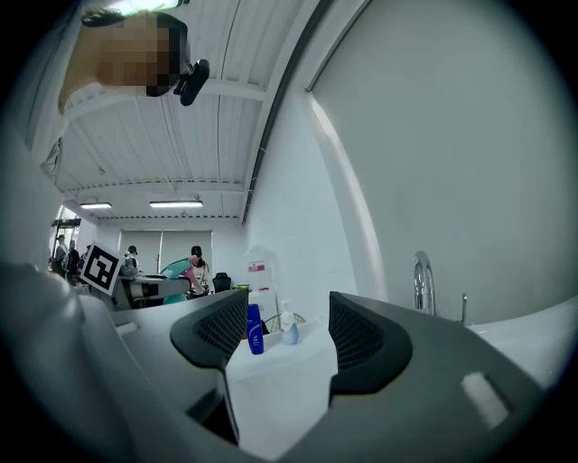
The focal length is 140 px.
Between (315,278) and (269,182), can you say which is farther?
(269,182)

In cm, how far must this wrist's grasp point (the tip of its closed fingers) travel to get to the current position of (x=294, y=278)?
87.8

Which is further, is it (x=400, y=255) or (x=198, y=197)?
(x=198, y=197)

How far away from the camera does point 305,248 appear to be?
31.31 inches

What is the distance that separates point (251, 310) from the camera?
0.408 m

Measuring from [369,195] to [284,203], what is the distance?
692 mm

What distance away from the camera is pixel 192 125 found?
1286 millimetres

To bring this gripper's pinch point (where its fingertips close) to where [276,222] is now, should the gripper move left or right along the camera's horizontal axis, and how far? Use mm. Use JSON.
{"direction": "left", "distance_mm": 120}

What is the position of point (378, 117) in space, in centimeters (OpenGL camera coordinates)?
(41.7, 51.8, -46.7)

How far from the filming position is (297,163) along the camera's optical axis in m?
0.891

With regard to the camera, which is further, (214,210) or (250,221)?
(214,210)

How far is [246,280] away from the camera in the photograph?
3683 mm

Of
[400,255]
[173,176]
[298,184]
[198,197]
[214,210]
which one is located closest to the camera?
[400,255]

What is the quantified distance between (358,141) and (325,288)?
764 millimetres

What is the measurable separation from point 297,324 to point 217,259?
360.4cm

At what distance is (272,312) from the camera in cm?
120.6

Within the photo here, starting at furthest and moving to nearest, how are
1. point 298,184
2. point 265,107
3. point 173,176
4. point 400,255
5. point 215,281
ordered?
point 215,281, point 173,176, point 265,107, point 298,184, point 400,255

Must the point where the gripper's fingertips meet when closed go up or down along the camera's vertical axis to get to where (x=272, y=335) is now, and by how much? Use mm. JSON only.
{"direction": "down", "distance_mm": 389}

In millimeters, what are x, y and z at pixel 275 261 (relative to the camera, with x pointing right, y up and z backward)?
(-152, -347, -1338)

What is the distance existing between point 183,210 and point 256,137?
10.465 ft

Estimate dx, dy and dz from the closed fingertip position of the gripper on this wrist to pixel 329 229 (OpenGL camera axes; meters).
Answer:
(0.184, 0.044, -0.497)

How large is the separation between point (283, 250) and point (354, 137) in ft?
3.134

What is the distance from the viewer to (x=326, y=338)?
0.421m

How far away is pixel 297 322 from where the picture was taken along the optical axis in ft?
2.640

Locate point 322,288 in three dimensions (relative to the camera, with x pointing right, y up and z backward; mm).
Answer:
(163, -308, -635)

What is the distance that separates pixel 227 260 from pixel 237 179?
2415mm

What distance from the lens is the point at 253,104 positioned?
4.104 feet
